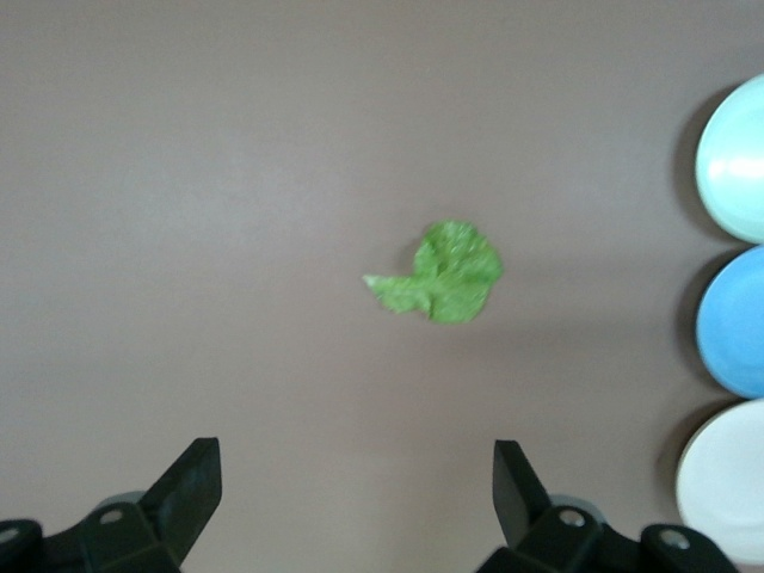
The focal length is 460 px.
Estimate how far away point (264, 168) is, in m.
0.579
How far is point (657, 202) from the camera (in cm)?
57.6
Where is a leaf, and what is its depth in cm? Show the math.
Pixel: (457, 265)
Opposite edges: (398, 312), (489, 244)
Size in the image = √((489 − 398)² + (312 − 244)²) = 114 px
Physical size ≈ 14.3 cm
Depth = focal length × physical size ÷ size in the image = 460 × 14.3 ÷ 114 = 57.7 cm
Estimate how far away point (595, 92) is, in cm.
56.0
